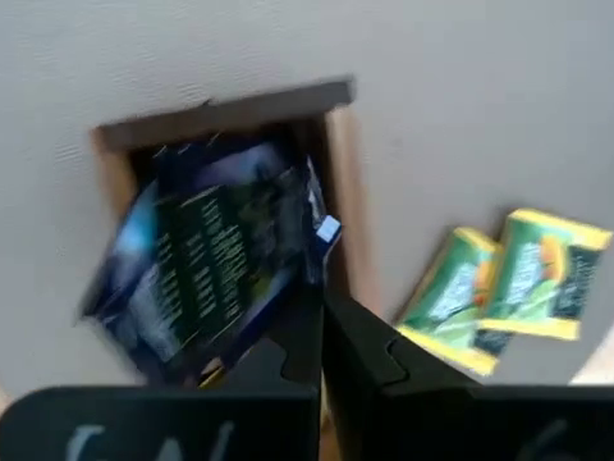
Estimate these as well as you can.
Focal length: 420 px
1. Camera distance of the dark blue tea sachet near column 206, row 261?
Close to 4.4 in.
2. From where this photo was taken, how far away is the spot at column 564, row 356?
Looks like 10.4 in.
3. Work out how far the spot at column 196, row 63 is from the camera's viewpoint.
It's about 6.2 in away.
4. Please report the distance between the lens and the spot at column 314, row 377.
It's roughly 2.5 in from the lens.
5. Which is the more distant of the spot at column 577, row 281 and the spot at column 85, row 195?
The spot at column 577, row 281, I'd say.
6. From where this photo was taken, how far away is the spot at column 612, row 347?
I'd say 10.9 in.
